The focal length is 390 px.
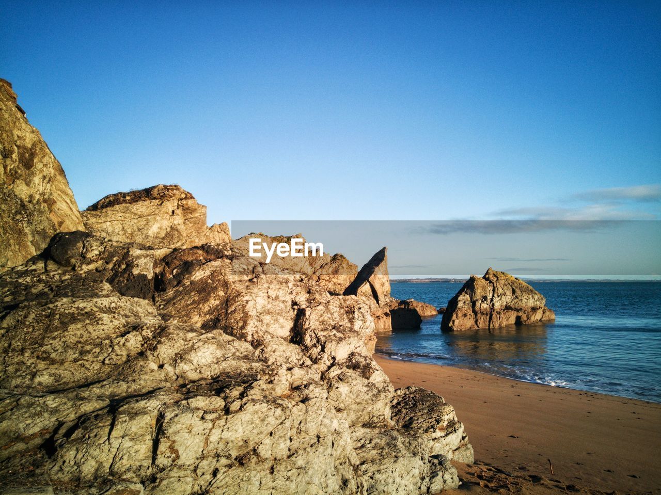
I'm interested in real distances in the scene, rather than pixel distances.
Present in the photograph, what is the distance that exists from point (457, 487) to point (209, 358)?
4.28m

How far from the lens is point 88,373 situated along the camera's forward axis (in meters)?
4.73

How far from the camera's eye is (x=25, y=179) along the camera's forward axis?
6355 millimetres

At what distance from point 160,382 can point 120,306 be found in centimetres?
137

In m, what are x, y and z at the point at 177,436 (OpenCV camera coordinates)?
(-1.61, 1.99, 4.12)

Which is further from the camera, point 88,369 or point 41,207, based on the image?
point 41,207

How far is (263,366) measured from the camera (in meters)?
5.50

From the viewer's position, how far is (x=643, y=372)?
65.2ft

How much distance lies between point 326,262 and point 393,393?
1430 inches

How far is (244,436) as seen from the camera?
14.6 ft

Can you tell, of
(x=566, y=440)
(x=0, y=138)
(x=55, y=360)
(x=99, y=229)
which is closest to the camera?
(x=55, y=360)

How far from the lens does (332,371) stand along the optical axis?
603 centimetres

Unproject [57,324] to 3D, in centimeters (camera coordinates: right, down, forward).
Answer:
(-343, 97, 494)

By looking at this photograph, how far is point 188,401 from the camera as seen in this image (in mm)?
4395

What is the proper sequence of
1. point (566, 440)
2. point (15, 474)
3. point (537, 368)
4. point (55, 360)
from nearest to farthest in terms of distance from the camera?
point (15, 474)
point (55, 360)
point (566, 440)
point (537, 368)

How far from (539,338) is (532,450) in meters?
25.4

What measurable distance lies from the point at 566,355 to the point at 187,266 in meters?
25.5

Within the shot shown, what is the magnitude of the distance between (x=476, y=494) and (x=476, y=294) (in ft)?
116

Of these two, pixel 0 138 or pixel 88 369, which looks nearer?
pixel 88 369

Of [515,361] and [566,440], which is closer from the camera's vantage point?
[566,440]

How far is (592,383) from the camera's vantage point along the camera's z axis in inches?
709

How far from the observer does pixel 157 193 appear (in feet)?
31.7

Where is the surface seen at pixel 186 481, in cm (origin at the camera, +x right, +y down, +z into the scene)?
(-147, 240, 402)
